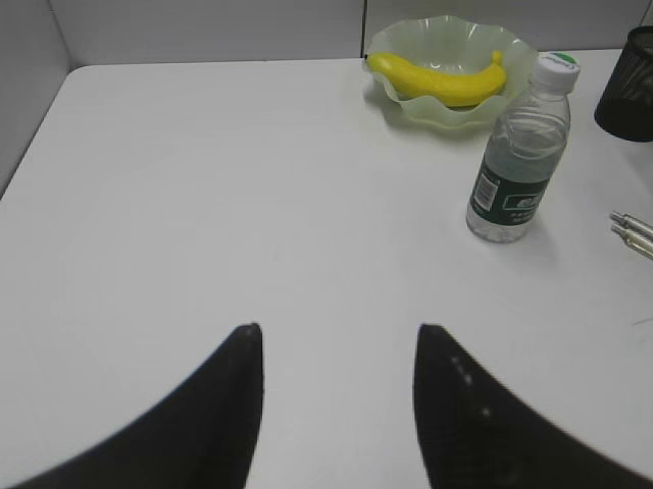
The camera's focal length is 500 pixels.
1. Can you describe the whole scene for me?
A mostly empty white table has a wavy-edged pale green dish holding a yellow banana at the back, with a clear, dark-labelled bottle standing in front of it. A black container and some slim silvery objects are partly in view at the right edge. Two dark gripper fingers reach in from the bottom.
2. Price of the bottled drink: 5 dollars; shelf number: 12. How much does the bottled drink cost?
5 dollars
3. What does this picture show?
It shows a white tabletop with a few everyday items near its far right side, seen from above a pair of dark gripper fingers.
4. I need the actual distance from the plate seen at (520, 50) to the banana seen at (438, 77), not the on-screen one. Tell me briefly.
About 12.4 centimeters, straight-line.
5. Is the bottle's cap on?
Yes, the bottle has its cap on.
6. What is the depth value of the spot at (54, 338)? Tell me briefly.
I'd say 39.6 centimeters.
